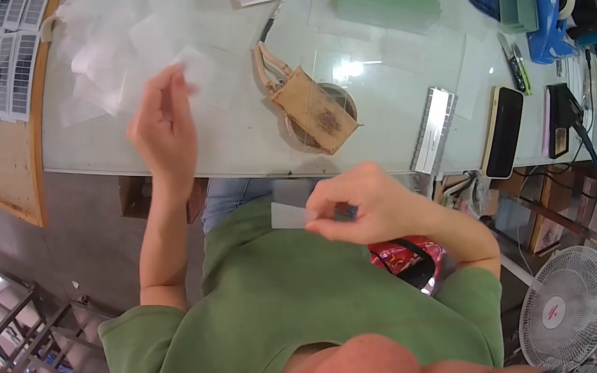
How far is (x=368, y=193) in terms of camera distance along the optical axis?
245 mm

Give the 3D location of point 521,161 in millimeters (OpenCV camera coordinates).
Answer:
(442, -31, 428)

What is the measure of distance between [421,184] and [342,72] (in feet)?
2.430

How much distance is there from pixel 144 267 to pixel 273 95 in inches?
11.30

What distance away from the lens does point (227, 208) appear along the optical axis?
1.673 ft

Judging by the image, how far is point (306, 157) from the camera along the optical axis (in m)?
0.378

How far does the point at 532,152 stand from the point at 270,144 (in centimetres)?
51.9

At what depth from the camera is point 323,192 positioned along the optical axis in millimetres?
256

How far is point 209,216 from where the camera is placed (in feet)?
1.727

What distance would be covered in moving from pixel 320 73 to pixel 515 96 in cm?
35.8

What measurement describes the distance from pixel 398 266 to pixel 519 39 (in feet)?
2.384

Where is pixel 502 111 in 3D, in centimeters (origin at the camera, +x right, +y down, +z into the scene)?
(34.6, -11.3, 36.8)

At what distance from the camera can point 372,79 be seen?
353 millimetres

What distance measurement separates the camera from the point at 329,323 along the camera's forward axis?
0.861 feet

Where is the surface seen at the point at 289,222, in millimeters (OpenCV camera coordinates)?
(-9, 40, 310)

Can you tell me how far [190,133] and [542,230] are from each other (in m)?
1.403

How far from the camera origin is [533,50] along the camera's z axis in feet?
1.140

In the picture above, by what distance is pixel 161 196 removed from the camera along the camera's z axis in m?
0.282
